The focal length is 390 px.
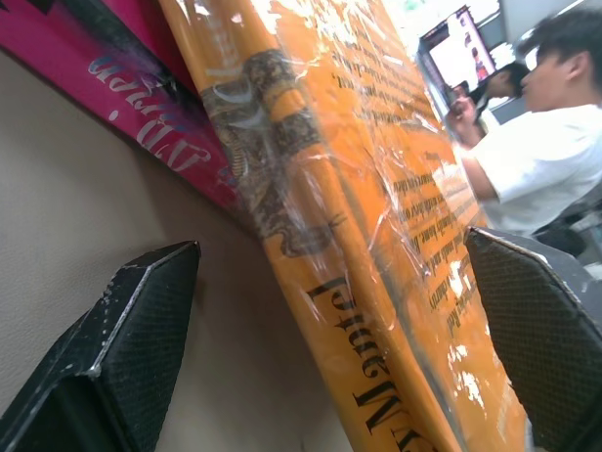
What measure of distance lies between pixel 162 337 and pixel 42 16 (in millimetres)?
73

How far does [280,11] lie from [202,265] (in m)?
0.070

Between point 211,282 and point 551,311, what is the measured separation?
0.083 m

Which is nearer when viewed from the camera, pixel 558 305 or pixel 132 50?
pixel 558 305

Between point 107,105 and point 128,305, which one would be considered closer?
point 128,305

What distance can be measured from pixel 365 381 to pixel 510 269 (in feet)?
0.126

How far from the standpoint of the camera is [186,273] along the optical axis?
9.0 cm

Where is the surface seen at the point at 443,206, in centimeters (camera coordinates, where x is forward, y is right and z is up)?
(15.7, 5.8, 0.8)

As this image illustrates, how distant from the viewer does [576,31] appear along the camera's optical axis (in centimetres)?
89.9

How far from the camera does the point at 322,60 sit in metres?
0.100

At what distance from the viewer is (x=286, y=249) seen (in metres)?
0.078

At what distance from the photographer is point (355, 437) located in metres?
0.078

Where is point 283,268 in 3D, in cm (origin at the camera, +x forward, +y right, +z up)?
(7.9, -0.4, -0.9)

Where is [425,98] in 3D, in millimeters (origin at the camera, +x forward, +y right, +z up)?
(206, 66, 68)

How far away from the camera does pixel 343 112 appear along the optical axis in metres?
0.098

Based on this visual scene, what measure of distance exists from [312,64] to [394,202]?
0.139ft

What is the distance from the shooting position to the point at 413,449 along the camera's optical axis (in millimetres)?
76

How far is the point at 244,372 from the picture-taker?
0.106m

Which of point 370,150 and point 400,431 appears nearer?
point 400,431

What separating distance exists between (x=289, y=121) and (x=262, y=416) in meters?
0.079

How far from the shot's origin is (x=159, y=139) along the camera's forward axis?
107 mm
